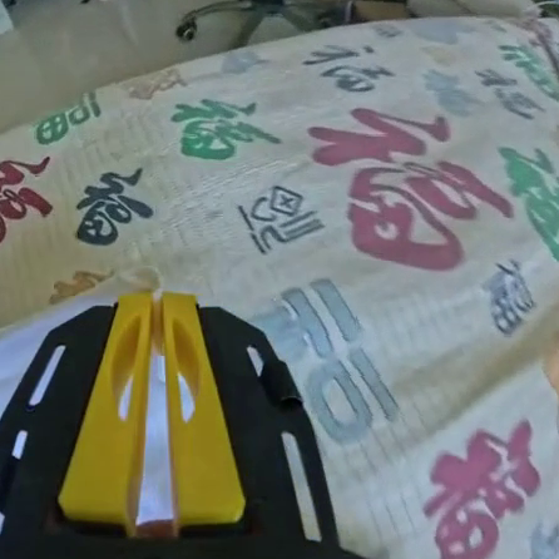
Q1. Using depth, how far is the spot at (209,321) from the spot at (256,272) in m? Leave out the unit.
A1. 0.232

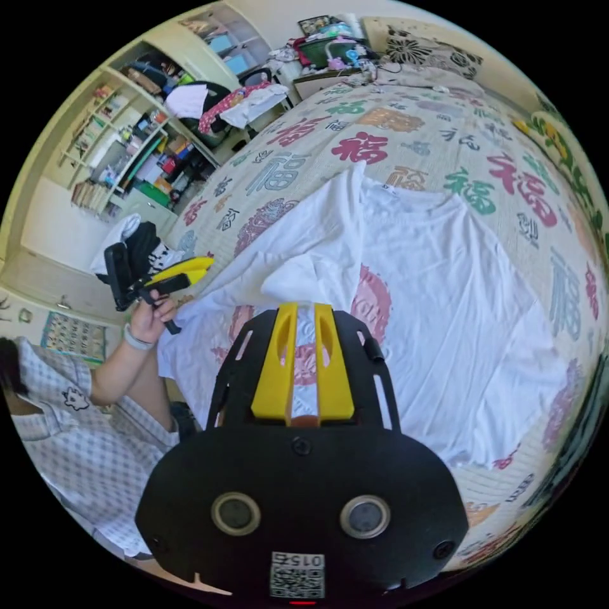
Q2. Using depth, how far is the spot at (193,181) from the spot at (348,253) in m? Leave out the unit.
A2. 2.738

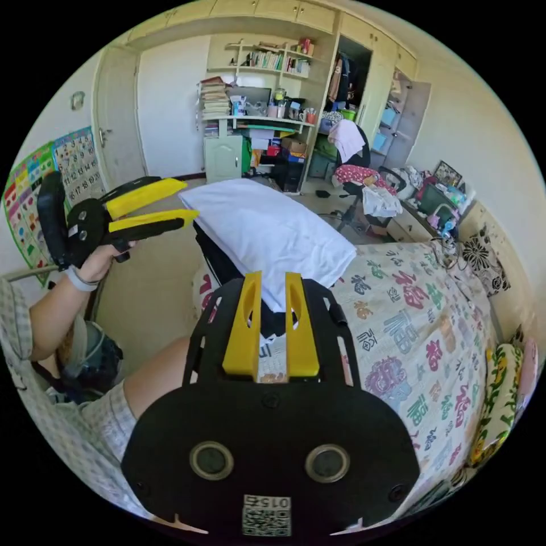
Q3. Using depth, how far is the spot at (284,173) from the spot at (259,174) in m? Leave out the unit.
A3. 0.563

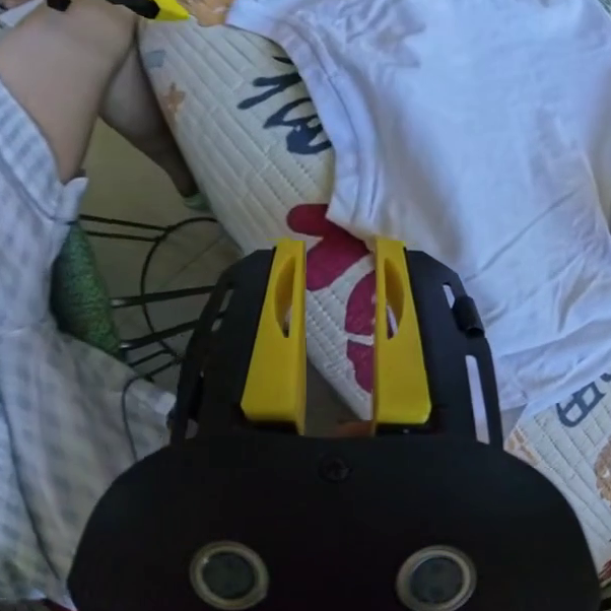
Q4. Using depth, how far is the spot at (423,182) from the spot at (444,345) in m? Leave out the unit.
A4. 0.130

